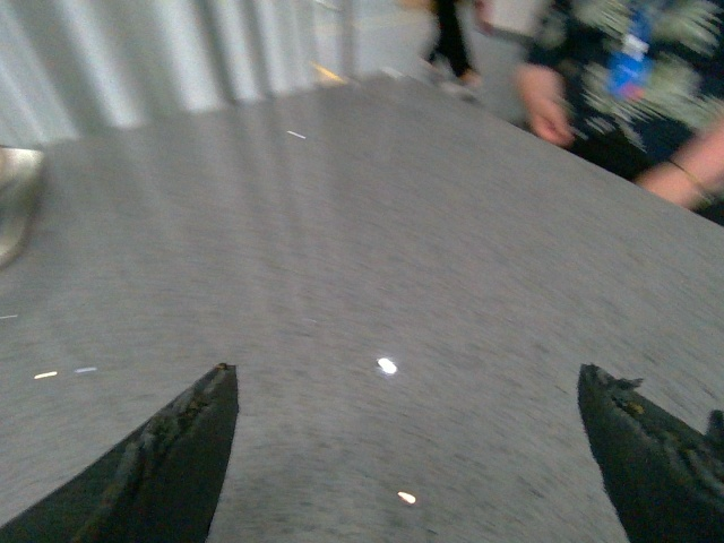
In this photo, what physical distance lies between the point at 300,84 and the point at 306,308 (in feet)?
1.693

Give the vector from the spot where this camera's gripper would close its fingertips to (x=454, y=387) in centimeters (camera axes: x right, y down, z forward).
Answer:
(4.3, 3.9, 14.8)

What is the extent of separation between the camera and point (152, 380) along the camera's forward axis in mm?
264

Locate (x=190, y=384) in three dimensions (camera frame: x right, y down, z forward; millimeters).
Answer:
(-99, 62, 260)

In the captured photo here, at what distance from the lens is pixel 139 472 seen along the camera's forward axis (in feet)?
0.215

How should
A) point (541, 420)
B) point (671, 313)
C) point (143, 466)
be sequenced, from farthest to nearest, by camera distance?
point (671, 313), point (541, 420), point (143, 466)

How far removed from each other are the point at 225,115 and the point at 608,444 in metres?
0.635

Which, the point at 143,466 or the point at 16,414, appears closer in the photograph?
the point at 143,466

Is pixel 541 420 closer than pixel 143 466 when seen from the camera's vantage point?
No

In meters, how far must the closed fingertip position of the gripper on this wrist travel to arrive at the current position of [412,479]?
0.132

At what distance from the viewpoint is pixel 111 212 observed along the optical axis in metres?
0.427

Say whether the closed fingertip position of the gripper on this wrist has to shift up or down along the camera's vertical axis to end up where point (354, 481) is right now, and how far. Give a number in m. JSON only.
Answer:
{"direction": "down", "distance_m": 0.073}

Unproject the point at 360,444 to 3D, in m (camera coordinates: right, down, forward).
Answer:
(-0.001, 0.084, 0.225)

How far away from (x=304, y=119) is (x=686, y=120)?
623mm

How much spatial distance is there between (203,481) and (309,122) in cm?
55.2

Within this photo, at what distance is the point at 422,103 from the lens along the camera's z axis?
61.6 cm

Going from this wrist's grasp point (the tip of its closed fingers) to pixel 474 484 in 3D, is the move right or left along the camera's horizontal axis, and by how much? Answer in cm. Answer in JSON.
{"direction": "right", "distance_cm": 4.4}

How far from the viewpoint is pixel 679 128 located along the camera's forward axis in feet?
2.428

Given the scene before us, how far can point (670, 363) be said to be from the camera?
0.830ft

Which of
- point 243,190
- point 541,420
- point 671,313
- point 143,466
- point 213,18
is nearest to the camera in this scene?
point 143,466

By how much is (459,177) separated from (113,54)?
0.486m

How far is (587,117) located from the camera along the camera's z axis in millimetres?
821

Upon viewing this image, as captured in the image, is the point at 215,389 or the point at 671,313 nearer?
the point at 215,389

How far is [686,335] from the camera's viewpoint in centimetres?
26.9

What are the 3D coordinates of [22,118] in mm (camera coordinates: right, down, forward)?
(-432, -202, 566)

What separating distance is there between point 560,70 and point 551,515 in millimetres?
848

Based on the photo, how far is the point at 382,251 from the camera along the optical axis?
0.352 m
